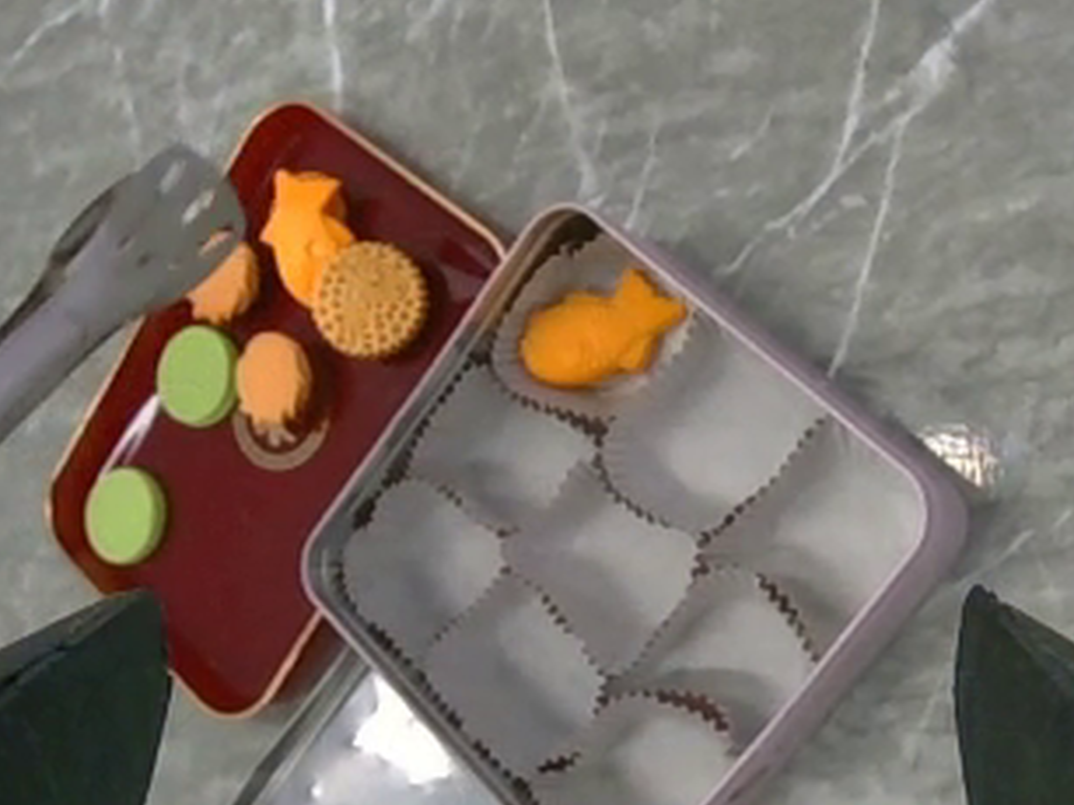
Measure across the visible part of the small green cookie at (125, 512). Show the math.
Real span ≈ 4.5 cm
Edge pixels: (125, 467), (125, 565)
Apparent span = 565 - 467 = 98 px
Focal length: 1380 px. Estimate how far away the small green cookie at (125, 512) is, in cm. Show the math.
Distance from the camera = focal length × real span / apparent span = 1380 × 4.5 / 98 = 63.4 cm
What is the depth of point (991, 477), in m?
0.466
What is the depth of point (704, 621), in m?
0.481
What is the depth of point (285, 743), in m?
0.590
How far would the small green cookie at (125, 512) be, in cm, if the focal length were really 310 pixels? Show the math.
Distance from the camera = focal length × real span / apparent span = 310 × 4.5 / 98 = 14.2 cm
